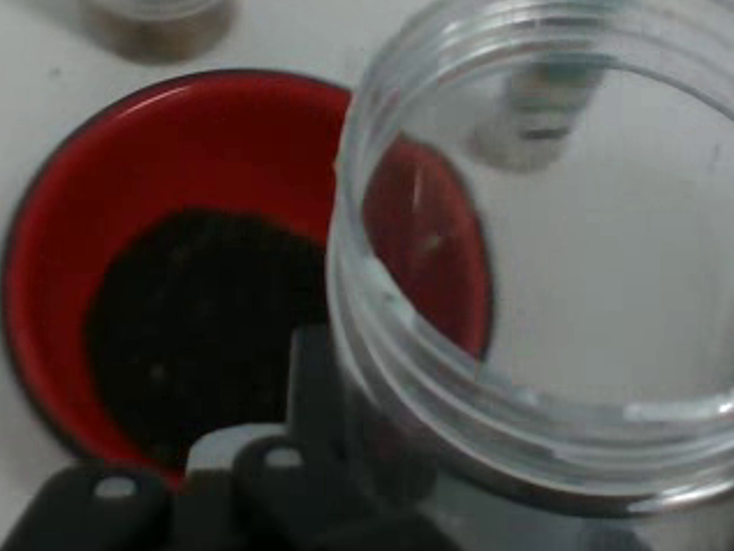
Input: What's the extra depth of pixel (195,218) beyond pixel (612,98), in centimetres? No need to be exact.
Output: ~30 centimetres
Input: Give the depth of pixel (163,302) relative to the camera. Give it in centimetres. No need to be exact.
Output: ~47 centimetres
Input: In terms of distance to the camera, which is greater: pixel (28,232) or pixel (244,59)?
Output: Pixel (244,59)
